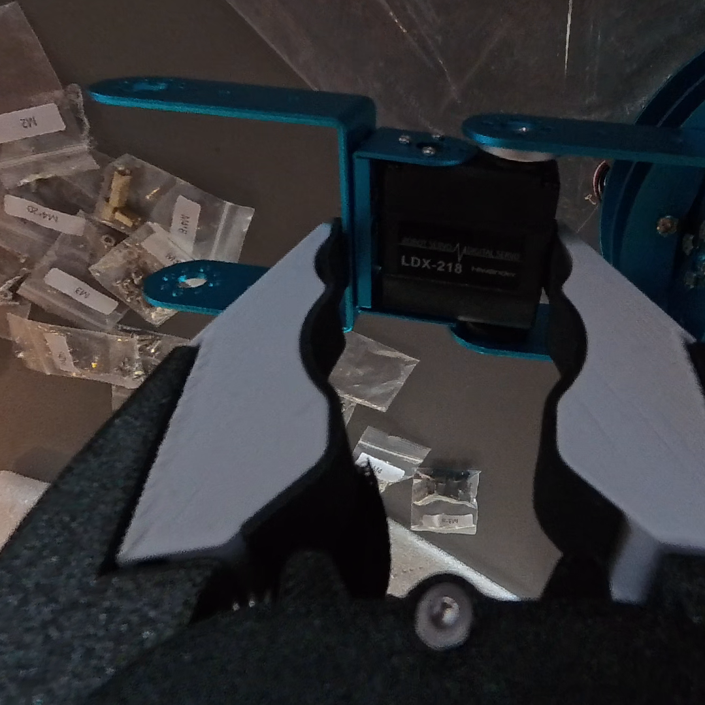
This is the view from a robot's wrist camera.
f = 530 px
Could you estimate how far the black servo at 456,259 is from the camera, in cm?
12.1 centimeters

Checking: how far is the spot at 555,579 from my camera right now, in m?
0.061 meters

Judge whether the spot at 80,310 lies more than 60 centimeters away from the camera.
no

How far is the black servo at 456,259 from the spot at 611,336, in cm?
4.5 centimeters

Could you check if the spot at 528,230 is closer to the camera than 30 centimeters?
yes

